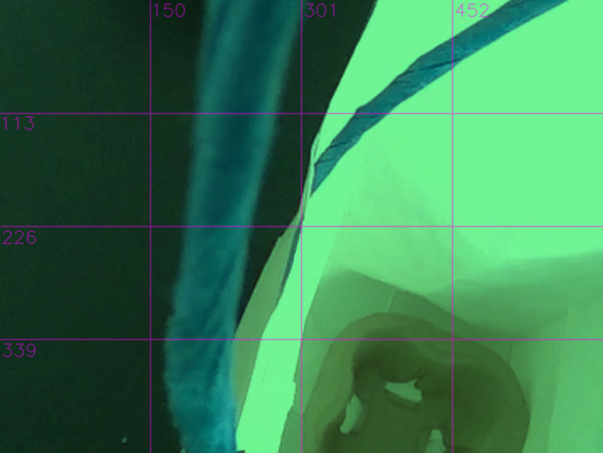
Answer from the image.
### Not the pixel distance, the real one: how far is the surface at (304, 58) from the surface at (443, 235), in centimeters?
That's roughly 18.1 cm.

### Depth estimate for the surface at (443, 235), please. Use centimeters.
I'd say 33.4 cm.

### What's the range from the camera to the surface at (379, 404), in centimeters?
Estimated at 38.0 cm.

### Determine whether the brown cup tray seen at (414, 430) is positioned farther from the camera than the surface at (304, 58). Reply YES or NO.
NO

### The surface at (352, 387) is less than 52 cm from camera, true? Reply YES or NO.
YES

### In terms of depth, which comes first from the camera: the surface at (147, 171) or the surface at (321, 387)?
The surface at (321, 387) is in front.

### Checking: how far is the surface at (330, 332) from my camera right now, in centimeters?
Around 37.8 cm.

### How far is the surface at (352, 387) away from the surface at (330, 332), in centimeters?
Close to 3.7 cm.

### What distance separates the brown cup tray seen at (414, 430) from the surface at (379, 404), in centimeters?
I'd say 2.4 cm.

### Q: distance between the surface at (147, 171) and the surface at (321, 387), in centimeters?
About 16.9 cm.

